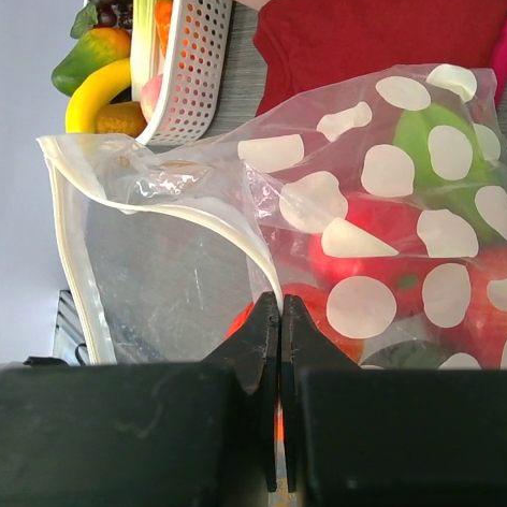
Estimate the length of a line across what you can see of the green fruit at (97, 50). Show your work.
Physical span ≈ 11.3 cm
Endpoints: (52, 81), (125, 32)
Apparent span = √((125 - 52)² + (81 - 32)²) = 88 px
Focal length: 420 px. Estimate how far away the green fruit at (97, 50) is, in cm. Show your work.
Distance = focal length · physical span / apparent span = 420 · 11.3 / 88 = 53.9 cm
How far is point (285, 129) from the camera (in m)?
0.199
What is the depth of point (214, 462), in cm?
3.4
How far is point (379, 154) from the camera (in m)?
0.192
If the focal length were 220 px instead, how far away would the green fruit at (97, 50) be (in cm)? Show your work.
Distance = focal length · physical span / apparent span = 220 · 11.3 / 88 = 28.2 cm
